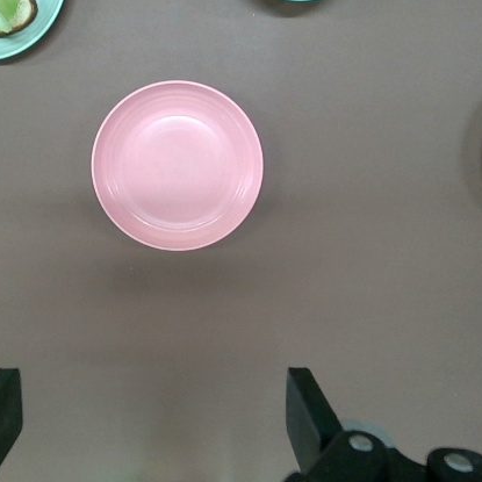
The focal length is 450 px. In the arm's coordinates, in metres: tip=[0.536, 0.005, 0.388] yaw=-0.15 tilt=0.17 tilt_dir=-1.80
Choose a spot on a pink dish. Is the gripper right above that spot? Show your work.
Pink dish: at (178, 165)
Going straight down, the gripper lands at: (178, 178)
Error right in the picture ≈ -0.001 m
Error up in the picture ≈ 0.016 m
Picture right, in the arm's axes = (cos(yaw), sin(yaw)) = (cos(-0.15), sin(-0.15)) = (0.989, -0.149)
Picture up, in the arm's axes = (-sin(yaw), cos(yaw)) = (0.149, 0.989)
Move = error right × picture right + error up × picture up = -0.001 × (0.989, -0.149) + 0.016 × (0.149, 0.989) = (0.001, 0.016) m
New position = tip + move = (0.536, 0.005) + (0.001, 0.016) = (0.537, 0.021) m
Distance to move = √(0.001² + 0.016²) = 0.016 m
Lined up (within 0.02 m)? 0.016 < 0.02, so yes
